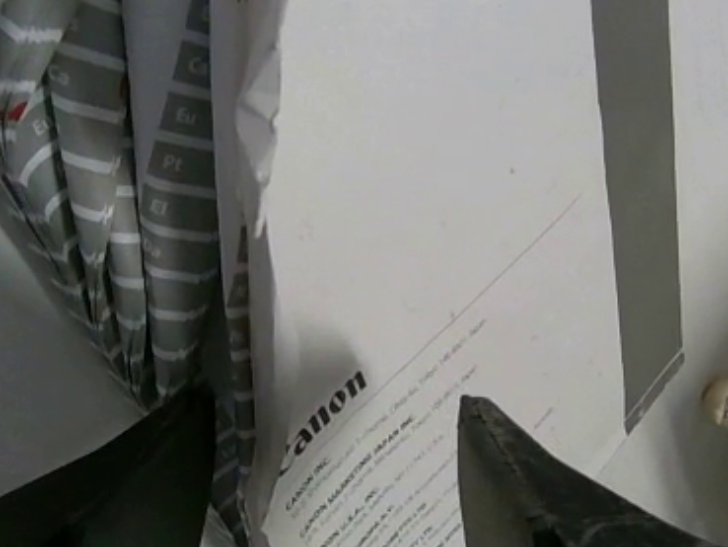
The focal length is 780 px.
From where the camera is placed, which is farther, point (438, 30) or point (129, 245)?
point (438, 30)

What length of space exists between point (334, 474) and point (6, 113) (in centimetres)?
11.5

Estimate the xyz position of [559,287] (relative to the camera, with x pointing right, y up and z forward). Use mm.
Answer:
(62, -5, 246)

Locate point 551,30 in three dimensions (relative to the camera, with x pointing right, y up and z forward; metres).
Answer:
(0.050, 0.064, 0.210)

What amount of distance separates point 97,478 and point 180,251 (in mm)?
53

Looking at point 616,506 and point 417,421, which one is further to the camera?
point 417,421

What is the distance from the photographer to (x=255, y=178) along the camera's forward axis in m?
0.131

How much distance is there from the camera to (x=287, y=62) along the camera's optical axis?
0.157 m

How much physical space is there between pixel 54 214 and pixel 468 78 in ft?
0.351

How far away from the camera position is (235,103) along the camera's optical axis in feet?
0.404

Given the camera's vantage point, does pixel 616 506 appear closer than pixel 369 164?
Yes

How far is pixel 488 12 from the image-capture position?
0.632 feet

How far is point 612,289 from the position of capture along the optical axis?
0.881ft

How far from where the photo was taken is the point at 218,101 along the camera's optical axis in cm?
12.4

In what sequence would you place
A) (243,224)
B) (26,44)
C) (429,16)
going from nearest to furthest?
(26,44)
(243,224)
(429,16)

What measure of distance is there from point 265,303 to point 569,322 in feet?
0.458

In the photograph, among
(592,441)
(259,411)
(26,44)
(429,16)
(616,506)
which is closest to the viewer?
(616,506)

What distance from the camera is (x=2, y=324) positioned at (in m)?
0.134

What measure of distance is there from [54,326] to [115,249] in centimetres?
1.8

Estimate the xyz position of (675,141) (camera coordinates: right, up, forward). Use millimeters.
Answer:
(108, 45, 271)

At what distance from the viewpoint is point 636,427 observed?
317mm

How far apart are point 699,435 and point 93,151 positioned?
1.078 feet

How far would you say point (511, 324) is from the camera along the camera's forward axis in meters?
0.235
